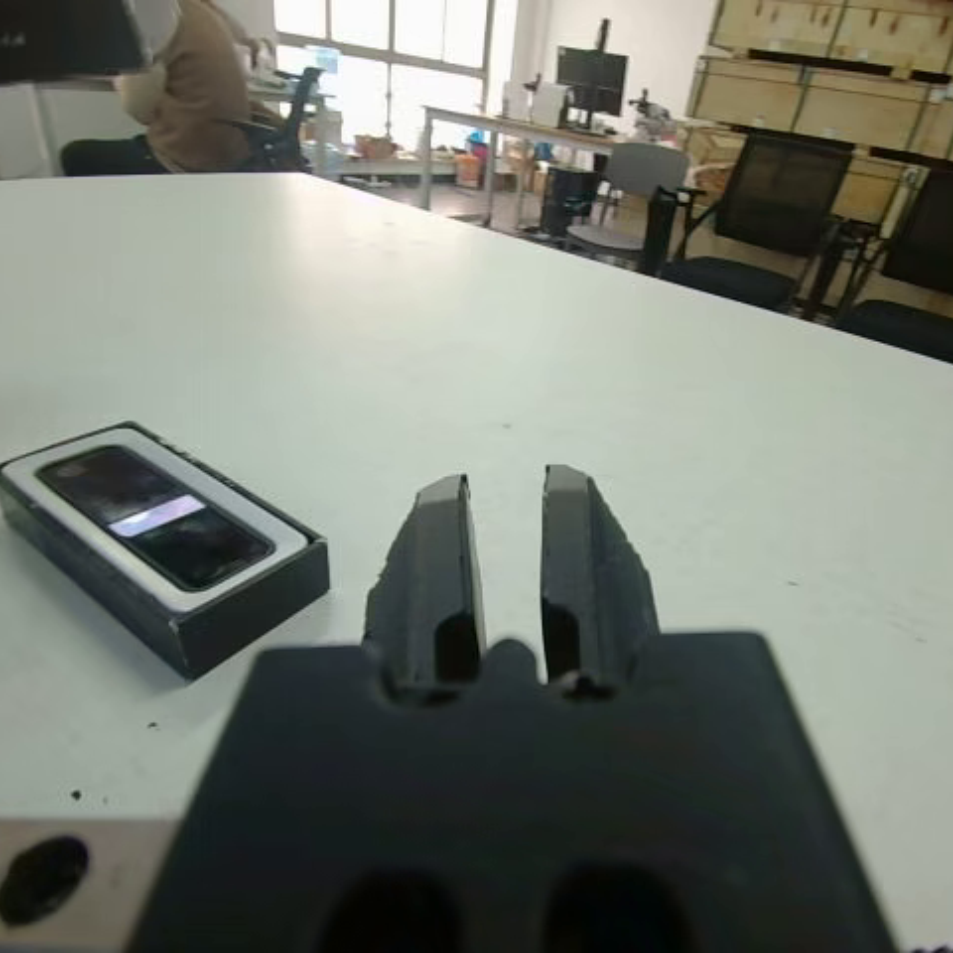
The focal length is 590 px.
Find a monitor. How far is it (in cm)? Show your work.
Location: (596, 74)
Edge pixels: (556, 77), (625, 84)
Apparent span = √((625 − 556)² + (84 − 77)²) = 69 px
Actual span ≈ 38.5 cm
Distance = focal length × actual span ÷ apparent span = 590 × 38.5 ÷ 69 = 329.2 cm
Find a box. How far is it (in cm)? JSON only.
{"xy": [195, 626], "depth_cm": 15.2}
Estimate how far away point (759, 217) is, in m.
2.23
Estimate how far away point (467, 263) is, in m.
0.57
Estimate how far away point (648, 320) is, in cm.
49.0
